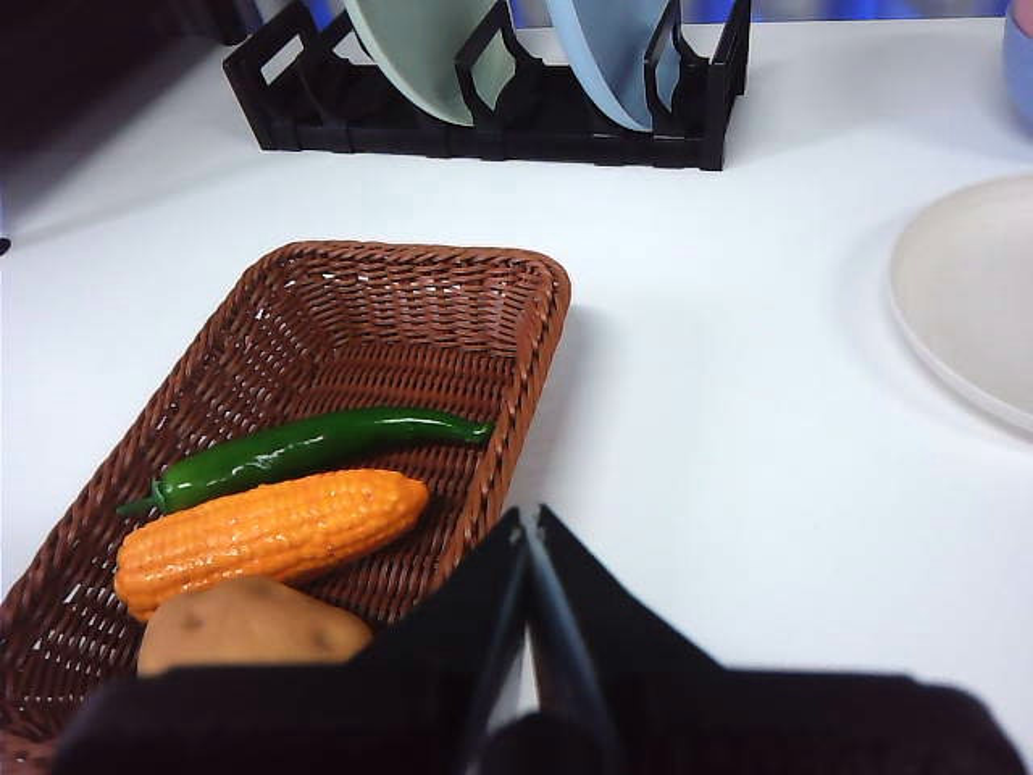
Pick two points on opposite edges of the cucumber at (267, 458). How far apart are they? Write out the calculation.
Real size ≈ 15.1 cm
Opposite edges: (152, 484), (463, 416)
Size in pixels = √((463 − 152)² + (484 − 416)²) = 318 px
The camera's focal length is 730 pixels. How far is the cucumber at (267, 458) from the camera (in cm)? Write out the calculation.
Depth = focal length × real size ÷ size in pixels = 730 × 15.1 ÷ 318 = 34.7 cm
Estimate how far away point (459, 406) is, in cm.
40.8
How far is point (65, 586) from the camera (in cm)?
32.0
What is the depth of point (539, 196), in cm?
55.7
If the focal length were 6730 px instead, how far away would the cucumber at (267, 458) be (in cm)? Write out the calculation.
Depth = focal length × real size ÷ size in pixels = 6730 × 15.1 ÷ 318 = 319.6 cm
